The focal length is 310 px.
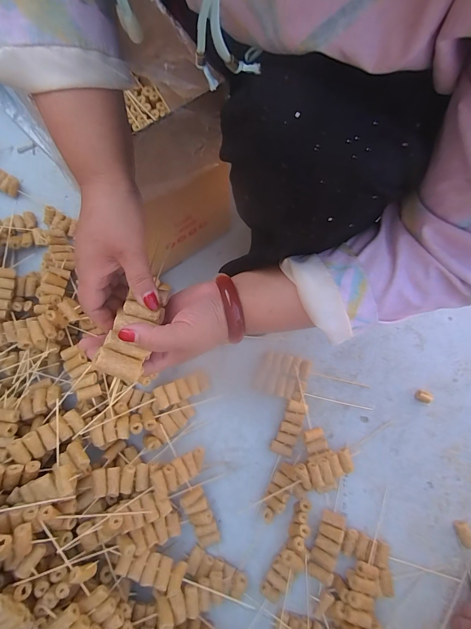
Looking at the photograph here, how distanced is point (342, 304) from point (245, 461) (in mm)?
404

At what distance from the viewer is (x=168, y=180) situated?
0.393 m

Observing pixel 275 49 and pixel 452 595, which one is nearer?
pixel 275 49

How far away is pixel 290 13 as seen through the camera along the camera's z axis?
0.493 ft

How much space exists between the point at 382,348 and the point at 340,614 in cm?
43.0

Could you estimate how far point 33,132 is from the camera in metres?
0.351

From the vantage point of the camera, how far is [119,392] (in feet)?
1.731

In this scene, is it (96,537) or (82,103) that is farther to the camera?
(96,537)

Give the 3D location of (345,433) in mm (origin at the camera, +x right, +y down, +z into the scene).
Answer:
(202, 218, 569)

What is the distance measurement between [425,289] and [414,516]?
0.498m

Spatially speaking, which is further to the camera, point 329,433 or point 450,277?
point 329,433

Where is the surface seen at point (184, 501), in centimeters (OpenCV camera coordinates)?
(-8.1, 29.7, 49.5)

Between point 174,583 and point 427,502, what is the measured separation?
438 millimetres

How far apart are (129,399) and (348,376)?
0.407 m

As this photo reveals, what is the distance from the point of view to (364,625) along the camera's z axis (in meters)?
0.450

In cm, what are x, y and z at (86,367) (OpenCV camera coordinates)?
(-24.7, 8.7, 51.5)

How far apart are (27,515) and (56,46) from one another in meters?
0.504

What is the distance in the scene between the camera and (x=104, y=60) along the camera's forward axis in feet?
0.779

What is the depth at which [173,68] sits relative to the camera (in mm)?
423

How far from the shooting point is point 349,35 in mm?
147

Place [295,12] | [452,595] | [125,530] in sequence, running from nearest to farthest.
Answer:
[295,12] → [125,530] → [452,595]

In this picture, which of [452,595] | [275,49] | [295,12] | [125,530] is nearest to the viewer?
[295,12]

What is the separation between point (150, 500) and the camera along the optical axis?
1.537 feet
